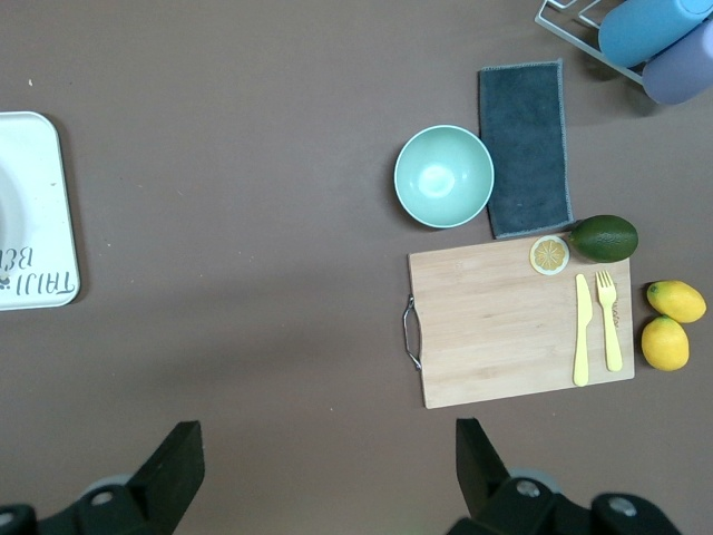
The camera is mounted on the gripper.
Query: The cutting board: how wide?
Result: around 31.9 centimetres
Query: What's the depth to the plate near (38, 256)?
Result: around 59.4 centimetres
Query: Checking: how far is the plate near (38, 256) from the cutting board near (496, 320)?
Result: around 65.6 centimetres
